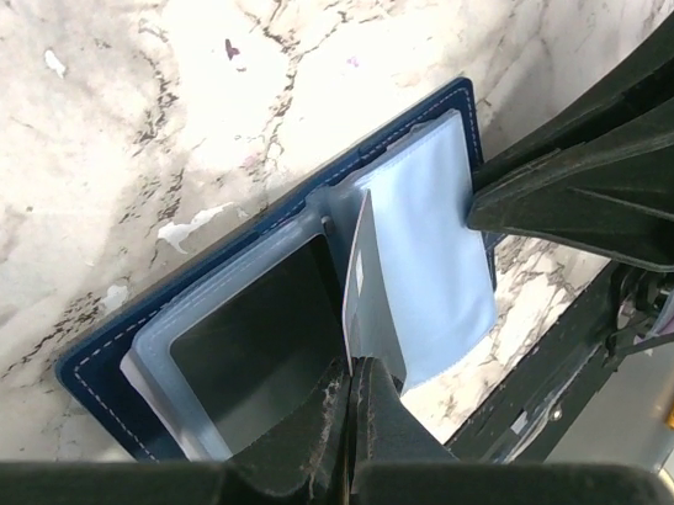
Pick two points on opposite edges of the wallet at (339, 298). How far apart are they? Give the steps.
Physical span ~ 13.5 cm
Edges: (125, 448), (468, 209)
Apparent span = sqrt((468 - 125)**2 + (448 - 209)**2) = 418 px
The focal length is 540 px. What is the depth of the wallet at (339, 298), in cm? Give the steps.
Distance = focal length * physical span / apparent span = 540 * 13.5 / 418 = 17.4 cm
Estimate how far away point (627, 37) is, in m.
0.27
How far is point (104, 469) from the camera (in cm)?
3.3
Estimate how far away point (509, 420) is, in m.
0.33
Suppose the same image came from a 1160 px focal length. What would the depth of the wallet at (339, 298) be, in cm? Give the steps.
Distance = focal length * physical span / apparent span = 1160 * 13.5 / 418 = 37.5 cm
